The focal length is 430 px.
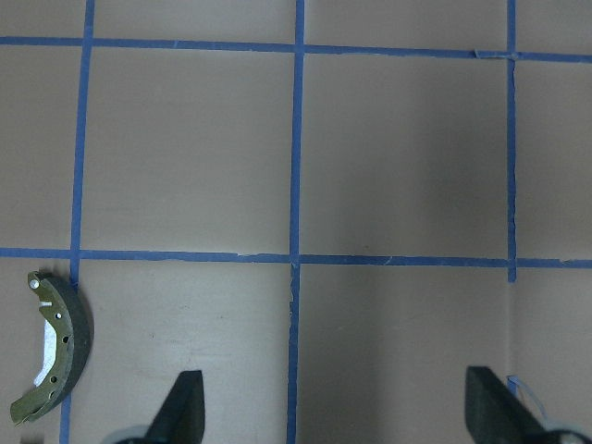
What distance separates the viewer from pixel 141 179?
1.560 feet

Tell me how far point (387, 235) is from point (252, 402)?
234 mm

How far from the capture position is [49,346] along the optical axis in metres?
0.45

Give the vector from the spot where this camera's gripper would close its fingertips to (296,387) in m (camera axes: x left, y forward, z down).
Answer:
(0.015, 0.305, 0.120)

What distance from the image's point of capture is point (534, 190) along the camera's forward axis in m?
0.48

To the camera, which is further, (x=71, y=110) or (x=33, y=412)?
(x=71, y=110)

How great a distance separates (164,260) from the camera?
470 mm

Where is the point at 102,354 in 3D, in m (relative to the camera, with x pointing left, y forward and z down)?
(0.211, 0.462, 0.141)

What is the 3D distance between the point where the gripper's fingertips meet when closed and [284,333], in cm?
31.5

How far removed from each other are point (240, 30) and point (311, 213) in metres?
0.22

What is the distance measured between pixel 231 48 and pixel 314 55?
0.308 ft

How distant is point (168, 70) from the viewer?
484mm

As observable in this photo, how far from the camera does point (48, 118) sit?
0.48 meters

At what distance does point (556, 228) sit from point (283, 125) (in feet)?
1.08

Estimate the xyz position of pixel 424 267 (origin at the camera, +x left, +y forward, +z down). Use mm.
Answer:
(-140, 476, 49)

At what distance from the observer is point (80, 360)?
1.472ft

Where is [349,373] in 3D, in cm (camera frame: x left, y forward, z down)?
(-5.5, 46.7, 16.3)

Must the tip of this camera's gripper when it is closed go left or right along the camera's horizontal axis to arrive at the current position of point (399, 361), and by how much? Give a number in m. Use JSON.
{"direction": "right", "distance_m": 0.098}

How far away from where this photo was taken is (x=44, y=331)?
18.14 inches

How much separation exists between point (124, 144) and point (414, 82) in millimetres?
335

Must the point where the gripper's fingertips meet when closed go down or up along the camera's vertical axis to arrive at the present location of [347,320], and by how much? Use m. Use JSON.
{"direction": "down", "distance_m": 0.049}

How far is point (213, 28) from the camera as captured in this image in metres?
0.49

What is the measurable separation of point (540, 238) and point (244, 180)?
33.8cm
